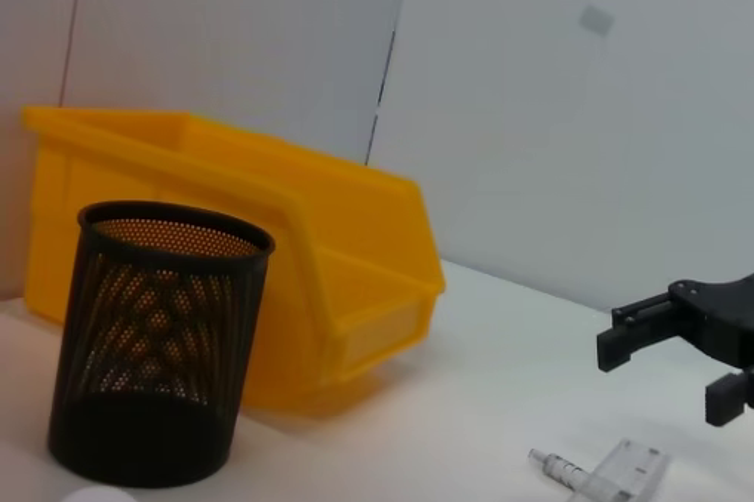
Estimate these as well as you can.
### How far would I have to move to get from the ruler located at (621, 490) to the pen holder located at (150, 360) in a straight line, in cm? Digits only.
24.0

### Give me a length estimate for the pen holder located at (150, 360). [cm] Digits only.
12.9

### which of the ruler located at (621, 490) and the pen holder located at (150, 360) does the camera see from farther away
ruler

